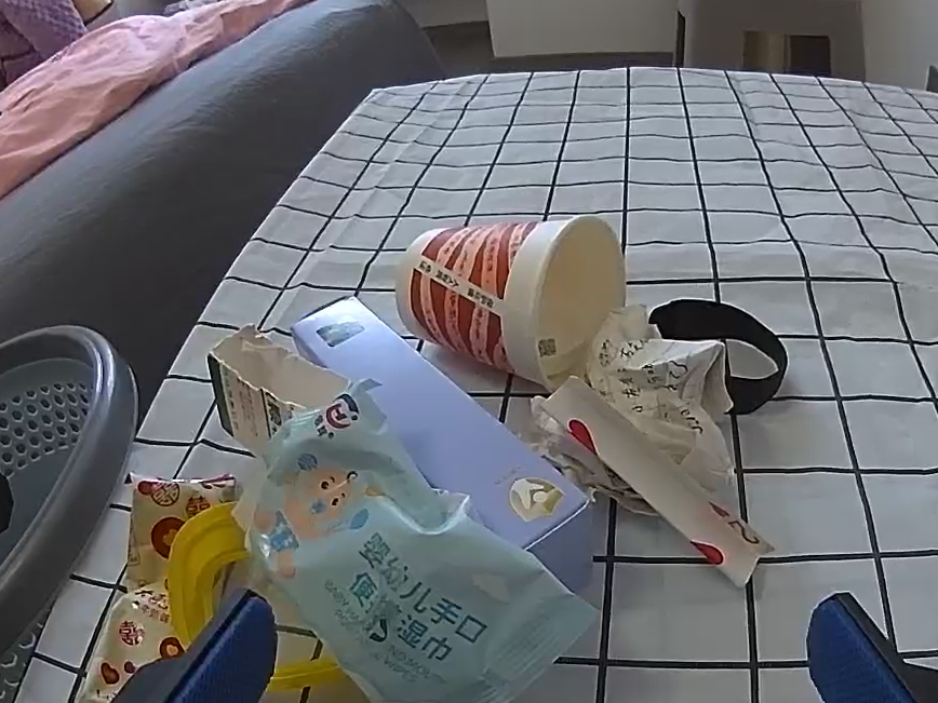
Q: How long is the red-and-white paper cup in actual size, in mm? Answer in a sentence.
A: The object referred to as the red-and-white paper cup is roughly 95 mm long.
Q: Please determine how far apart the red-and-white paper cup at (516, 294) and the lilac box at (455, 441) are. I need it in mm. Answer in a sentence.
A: The red-and-white paper cup at (516, 294) and the lilac box at (455, 441) sit about 63 mm from each other.
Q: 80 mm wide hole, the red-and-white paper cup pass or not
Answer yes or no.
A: Yes
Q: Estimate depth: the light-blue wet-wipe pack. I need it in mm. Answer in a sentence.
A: The camera is separated from the light-blue wet-wipe pack by 159 mm.
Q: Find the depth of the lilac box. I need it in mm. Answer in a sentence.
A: The depth at the lilac box is 205 mm.
